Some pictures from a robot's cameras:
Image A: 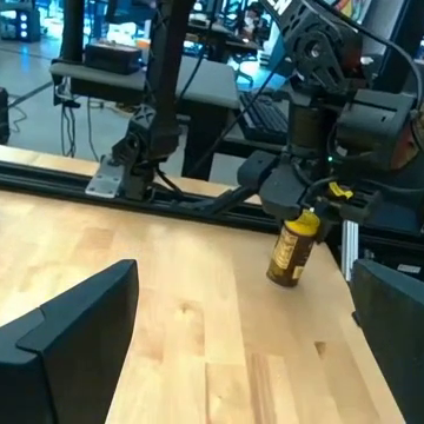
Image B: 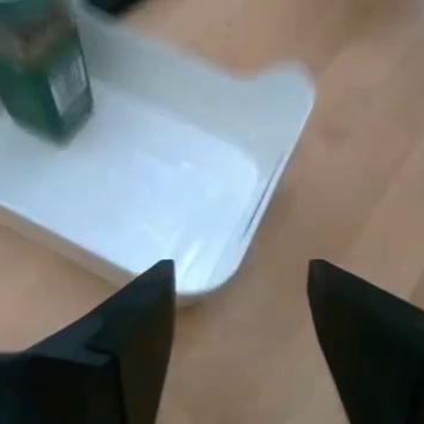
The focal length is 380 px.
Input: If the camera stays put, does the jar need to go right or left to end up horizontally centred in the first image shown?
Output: left
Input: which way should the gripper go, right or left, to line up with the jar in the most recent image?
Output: left
